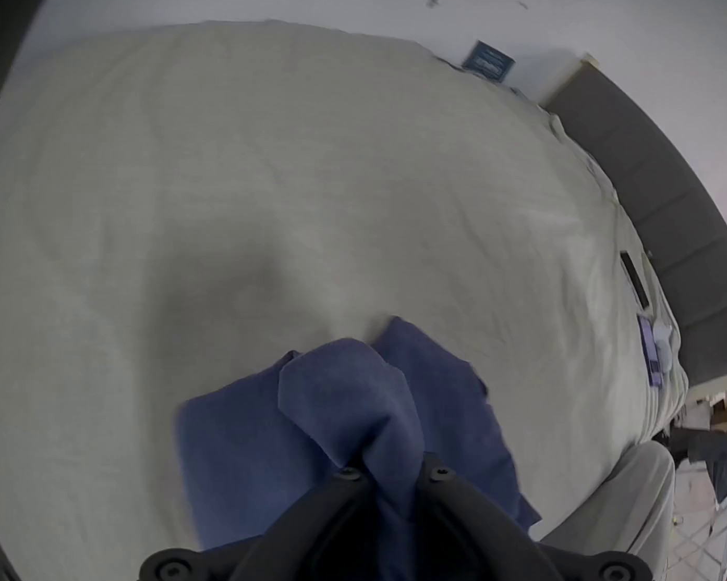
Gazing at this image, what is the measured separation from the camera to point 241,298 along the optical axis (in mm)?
227

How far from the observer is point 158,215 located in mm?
232

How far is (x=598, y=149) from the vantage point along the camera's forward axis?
68.0 centimetres

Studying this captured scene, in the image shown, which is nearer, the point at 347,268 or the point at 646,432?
the point at 347,268

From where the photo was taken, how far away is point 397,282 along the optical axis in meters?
0.282

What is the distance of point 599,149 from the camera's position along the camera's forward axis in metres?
0.675

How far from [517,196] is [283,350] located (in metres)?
0.432

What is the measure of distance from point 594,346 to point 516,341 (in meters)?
0.185

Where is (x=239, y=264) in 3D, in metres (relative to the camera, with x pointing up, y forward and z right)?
(0.023, 0.238, -0.105)

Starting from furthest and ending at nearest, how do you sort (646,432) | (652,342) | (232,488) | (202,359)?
(652,342) → (646,432) → (202,359) → (232,488)

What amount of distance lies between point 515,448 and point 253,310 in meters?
0.284

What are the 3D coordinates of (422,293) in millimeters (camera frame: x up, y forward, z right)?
(-3, 286, 58)

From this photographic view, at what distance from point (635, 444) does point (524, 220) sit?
0.443 metres

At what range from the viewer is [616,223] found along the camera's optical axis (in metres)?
0.568

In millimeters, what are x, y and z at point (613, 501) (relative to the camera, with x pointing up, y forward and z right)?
(-295, 239, 352)

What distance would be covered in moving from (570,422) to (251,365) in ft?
1.204

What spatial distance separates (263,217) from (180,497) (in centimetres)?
24.2

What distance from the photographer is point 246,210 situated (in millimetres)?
263

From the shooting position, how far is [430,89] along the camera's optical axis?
540mm

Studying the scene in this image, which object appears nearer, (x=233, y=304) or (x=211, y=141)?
(x=233, y=304)

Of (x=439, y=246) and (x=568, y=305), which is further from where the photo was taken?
(x=568, y=305)

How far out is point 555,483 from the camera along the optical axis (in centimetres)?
24.1

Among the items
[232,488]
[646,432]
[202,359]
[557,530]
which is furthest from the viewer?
[646,432]
